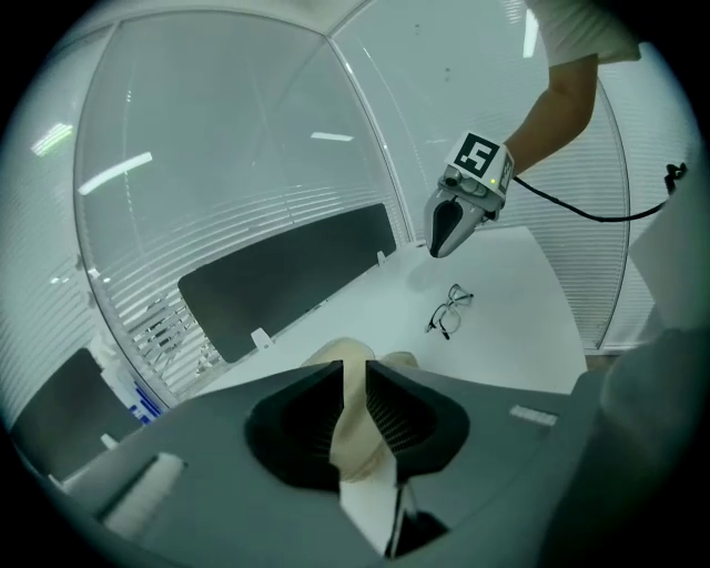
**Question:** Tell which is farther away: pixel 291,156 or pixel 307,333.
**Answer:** Pixel 291,156.

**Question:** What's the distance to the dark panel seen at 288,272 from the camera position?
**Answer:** 46 cm.

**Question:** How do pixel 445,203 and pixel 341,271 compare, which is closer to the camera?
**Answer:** Pixel 445,203.

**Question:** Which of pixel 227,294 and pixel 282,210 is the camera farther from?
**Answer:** Pixel 282,210.

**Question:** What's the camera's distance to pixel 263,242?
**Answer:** 41 cm.

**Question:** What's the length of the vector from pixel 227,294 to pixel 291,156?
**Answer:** 49 cm.

